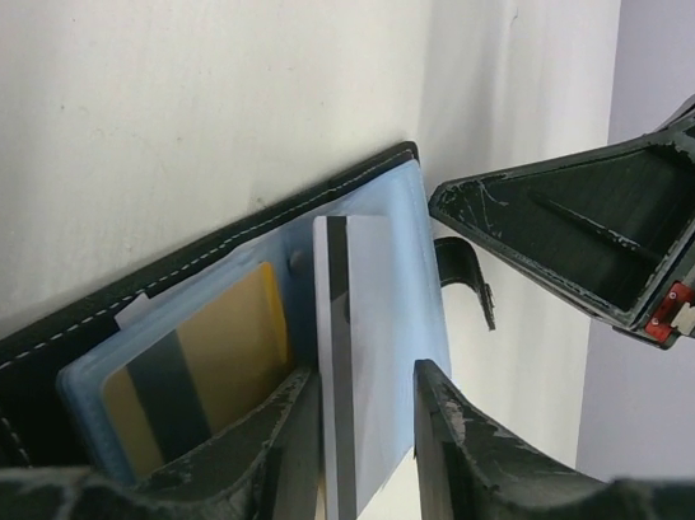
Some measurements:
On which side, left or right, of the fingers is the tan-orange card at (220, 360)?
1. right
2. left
2.
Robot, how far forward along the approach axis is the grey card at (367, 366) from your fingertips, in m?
0.010 m
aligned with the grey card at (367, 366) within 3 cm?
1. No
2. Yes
2.
